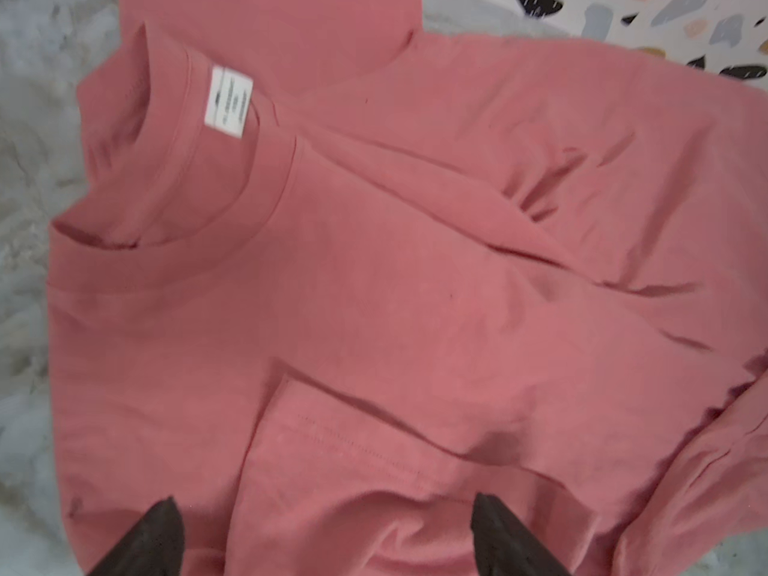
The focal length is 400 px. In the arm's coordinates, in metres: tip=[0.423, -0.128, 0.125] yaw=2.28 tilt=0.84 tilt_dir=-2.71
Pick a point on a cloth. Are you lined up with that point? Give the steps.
Cloth: pixel (490, 248)
Going straight down, the gripper lands at: (257, 484)
Gap right in the image ≈ 0.150 m
Gap up in the image ≈ 0.132 m
Image right, in the arm's axes = (cos(yaw), sin(yaw)) = (cos(2.28), sin(2.28)) = (-0.651, 0.759)
Image up, in the arm's axes = (-sin(yaw), cos(yaw)) = (-0.759, -0.651)
Move = gap right × image right + gap up × image up = 0.150 × (-0.651, 0.759) + 0.132 × (-0.759, -0.651) = (-0.198, 0.028) m
New position = tip + move = (0.423, -0.128) + (-0.198, 0.028) = (0.225, -0.100) m
Length of the move = √((-0.198)² + 0.028²) = 0.200 m
Lined up (within 0.02 m)? 0.200 ≥ 0.02, so no
